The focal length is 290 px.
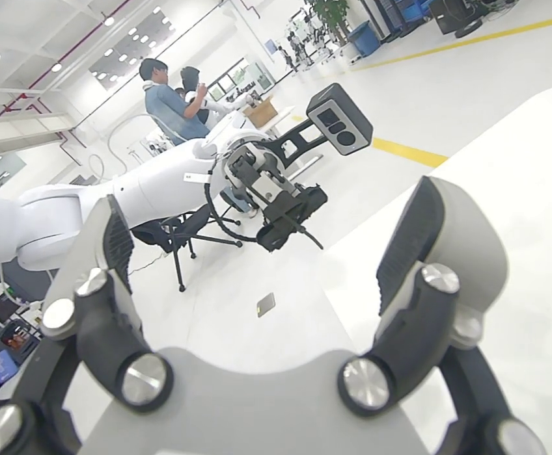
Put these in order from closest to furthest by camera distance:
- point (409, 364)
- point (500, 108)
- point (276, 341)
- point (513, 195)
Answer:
point (409, 364) < point (513, 195) < point (276, 341) < point (500, 108)

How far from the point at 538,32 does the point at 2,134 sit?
294.24 inches

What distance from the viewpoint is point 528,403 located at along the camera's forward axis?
0.297 m

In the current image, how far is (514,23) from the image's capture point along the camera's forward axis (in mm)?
2336

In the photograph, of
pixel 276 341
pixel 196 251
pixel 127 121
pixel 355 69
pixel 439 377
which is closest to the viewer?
pixel 439 377

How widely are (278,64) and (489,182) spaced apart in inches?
248.63

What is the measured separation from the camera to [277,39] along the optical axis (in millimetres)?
5498

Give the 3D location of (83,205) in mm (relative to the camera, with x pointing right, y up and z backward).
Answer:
(-284, 35, -409)

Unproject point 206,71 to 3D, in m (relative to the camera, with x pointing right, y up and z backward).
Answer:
(-1.484, 3.346, -5.582)

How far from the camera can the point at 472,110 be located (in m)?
1.866

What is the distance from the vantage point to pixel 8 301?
12.857 ft

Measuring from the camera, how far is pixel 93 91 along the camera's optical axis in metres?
5.294

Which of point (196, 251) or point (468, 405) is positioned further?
point (196, 251)

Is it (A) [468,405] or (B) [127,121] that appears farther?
(B) [127,121]

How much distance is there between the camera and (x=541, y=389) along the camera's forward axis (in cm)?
29.8

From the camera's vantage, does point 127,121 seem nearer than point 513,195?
No

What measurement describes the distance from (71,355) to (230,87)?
648.9cm

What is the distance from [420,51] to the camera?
10.827ft

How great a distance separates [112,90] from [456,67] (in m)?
5.908

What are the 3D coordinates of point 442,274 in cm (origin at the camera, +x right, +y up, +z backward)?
(4.1, -1.1, -7.8)

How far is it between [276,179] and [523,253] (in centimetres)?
34.1

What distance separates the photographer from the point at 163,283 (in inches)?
119.38

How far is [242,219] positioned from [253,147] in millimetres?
2746
